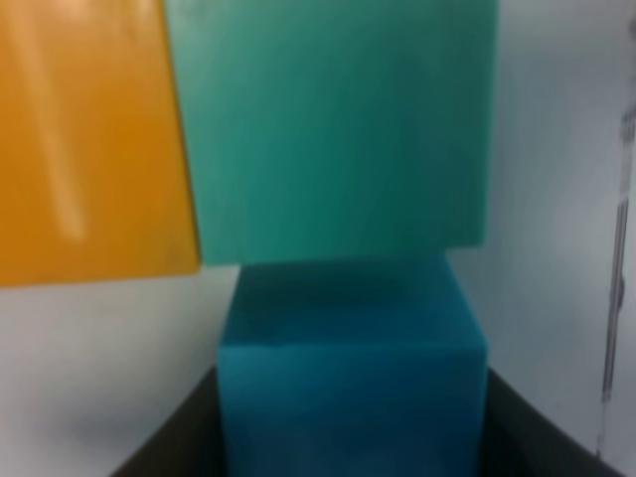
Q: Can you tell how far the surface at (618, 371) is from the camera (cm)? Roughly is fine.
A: It's about 15 centimetres away.
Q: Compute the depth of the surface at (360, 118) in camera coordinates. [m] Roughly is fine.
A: Roughly 0.09 metres from the viewpoint.
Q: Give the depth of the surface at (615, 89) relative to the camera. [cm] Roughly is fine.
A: Close to 13 centimetres.
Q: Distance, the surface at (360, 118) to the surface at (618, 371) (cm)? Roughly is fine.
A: I'd say 10 centimetres.
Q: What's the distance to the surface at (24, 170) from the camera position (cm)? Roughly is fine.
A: The camera is 9 centimetres from the surface at (24, 170).
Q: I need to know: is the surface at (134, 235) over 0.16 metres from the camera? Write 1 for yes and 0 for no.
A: 0
